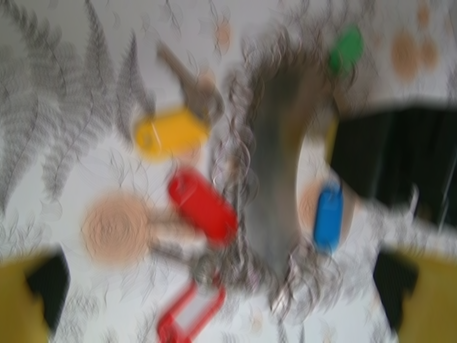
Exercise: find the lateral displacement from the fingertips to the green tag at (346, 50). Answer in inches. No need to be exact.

right 4 inches

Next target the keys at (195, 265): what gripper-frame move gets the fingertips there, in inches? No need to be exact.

left 1 inch, down 3 inches, forward 3 inches

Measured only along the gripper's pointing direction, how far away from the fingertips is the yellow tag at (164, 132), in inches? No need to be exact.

4 inches

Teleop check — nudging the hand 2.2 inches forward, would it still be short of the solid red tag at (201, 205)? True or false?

true

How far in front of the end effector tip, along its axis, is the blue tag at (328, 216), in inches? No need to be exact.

5 inches

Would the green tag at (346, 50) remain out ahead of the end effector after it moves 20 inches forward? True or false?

false

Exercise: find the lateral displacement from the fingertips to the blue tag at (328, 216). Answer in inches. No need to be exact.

right 3 inches

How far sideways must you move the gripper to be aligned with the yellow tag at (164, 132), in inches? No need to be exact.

left 1 inch

